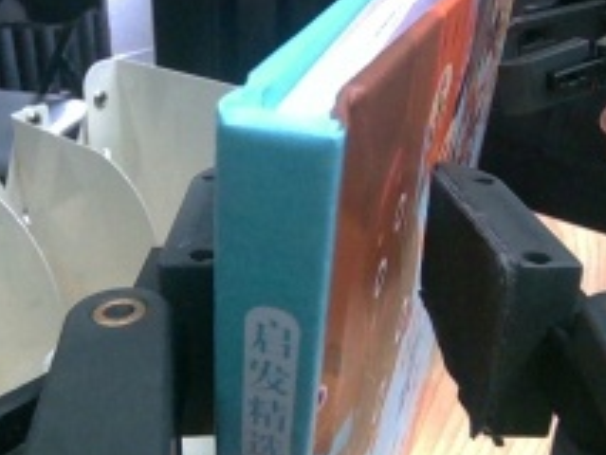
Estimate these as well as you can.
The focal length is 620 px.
(1) The surface at [479, 402] is how far from the camera in centimetres? Format: JSON
Solution: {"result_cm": 8.3}
(2) Let me know the depth of the surface at [21, 69]. In centimetres, please. Format: JSON
Solution: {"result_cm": 219.8}
(3) depth from camera for the surface at [98, 214]
In centimetres, please. Format: JSON
Solution: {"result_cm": 30.6}
(4) Along the viewing direction, how far away is the surface at [234, 368] in centimetres? Format: JSON
Solution: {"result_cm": 7.0}
(5) How far is the surface at [81, 157] from where the picture was taken in centimetres? Format: JSON
Solution: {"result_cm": 29.3}
(6) Roughly how far is the surface at [92, 203] from the surface at [98, 214] in the actual scene in centimetres? Format: JSON
Solution: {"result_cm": 0.6}
(7) Estimate depth: the surface at [109, 166]. In centimetres, please. Format: JSON
Solution: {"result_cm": 28.4}
(8) Would you say the surface at [92, 203] lies more than 12 cm from where the camera is? Format: JSON
Solution: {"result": true}
